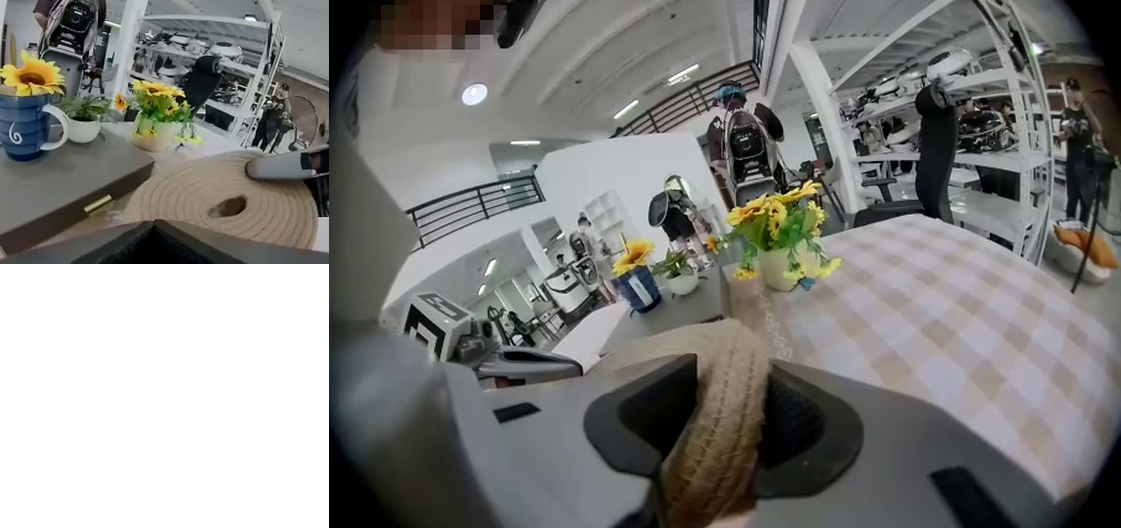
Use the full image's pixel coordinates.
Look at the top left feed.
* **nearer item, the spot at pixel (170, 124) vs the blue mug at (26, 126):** the blue mug at (26, 126)
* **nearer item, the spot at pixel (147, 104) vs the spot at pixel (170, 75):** the spot at pixel (147, 104)
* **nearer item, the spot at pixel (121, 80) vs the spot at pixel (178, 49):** the spot at pixel (178, 49)
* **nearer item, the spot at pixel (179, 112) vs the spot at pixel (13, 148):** the spot at pixel (13, 148)
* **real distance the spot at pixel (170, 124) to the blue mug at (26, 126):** 28.8 cm
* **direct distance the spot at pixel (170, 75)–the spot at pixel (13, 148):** 224.0 cm
